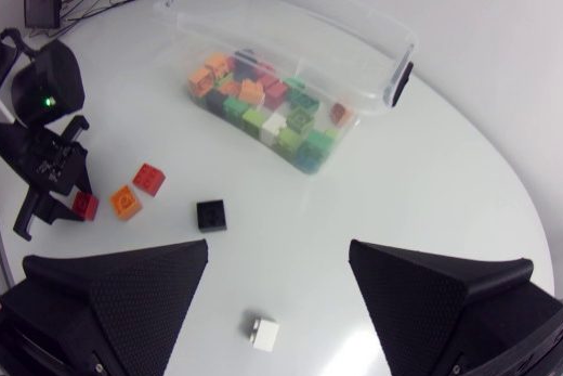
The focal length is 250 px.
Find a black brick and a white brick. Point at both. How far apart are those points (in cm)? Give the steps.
Black brick: pixel (211, 215), depth ≈ 27.0 cm
White brick: pixel (260, 333), depth ≈ 21.0 cm
Difference in the image plane ≈ 12.6 cm
Depth difference = 27.0 - 21.0 = 6.0 cm
Distance = √(difference in the image plane² + depth difference²) = √(12.6² + 6.0²) = 14.0 cm
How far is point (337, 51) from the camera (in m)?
0.312
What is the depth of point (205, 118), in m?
0.353
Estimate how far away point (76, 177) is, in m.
0.221
